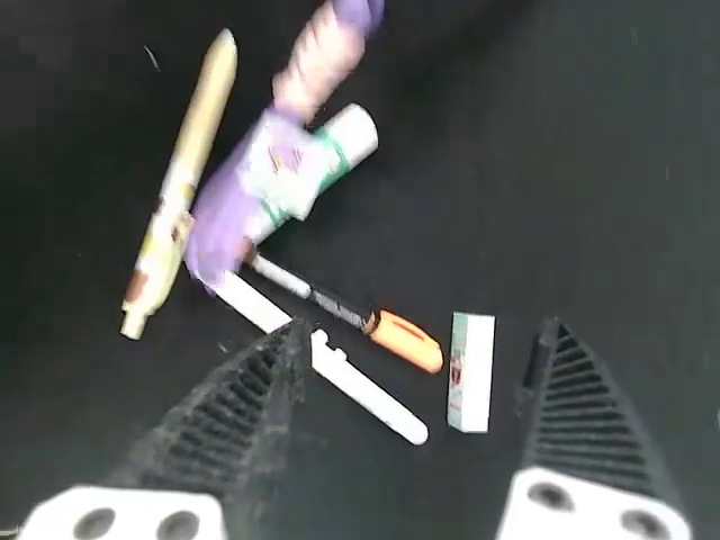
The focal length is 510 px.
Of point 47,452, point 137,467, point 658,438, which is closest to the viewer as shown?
point 137,467

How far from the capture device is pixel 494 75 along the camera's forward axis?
0.298 meters

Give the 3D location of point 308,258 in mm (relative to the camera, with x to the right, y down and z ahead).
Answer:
(-23, -3, 257)

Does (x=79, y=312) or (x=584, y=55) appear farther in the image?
(x=584, y=55)

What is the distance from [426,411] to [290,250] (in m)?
0.111

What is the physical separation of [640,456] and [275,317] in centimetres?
17.6

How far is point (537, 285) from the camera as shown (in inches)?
11.64

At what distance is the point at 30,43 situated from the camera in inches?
8.90

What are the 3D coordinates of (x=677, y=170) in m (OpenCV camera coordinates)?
(0.212, -0.062, 0.334)

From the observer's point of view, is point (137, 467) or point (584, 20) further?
point (584, 20)

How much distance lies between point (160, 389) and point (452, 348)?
14.8 centimetres

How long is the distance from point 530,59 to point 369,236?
0.494 feet

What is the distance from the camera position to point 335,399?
0.836 ft

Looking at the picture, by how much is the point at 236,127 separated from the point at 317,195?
0.051 m

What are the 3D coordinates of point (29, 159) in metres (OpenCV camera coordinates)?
(-0.141, -0.046, 0.223)

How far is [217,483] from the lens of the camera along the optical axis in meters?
0.084

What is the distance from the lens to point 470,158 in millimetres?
289

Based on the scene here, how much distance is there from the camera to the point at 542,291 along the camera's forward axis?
0.973 feet

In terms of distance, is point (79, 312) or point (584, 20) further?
point (584, 20)

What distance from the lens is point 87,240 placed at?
228 mm

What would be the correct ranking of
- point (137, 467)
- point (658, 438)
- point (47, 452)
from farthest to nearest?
point (658, 438) > point (47, 452) > point (137, 467)

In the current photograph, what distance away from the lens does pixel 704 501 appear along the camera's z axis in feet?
1.061

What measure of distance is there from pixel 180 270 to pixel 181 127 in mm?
68
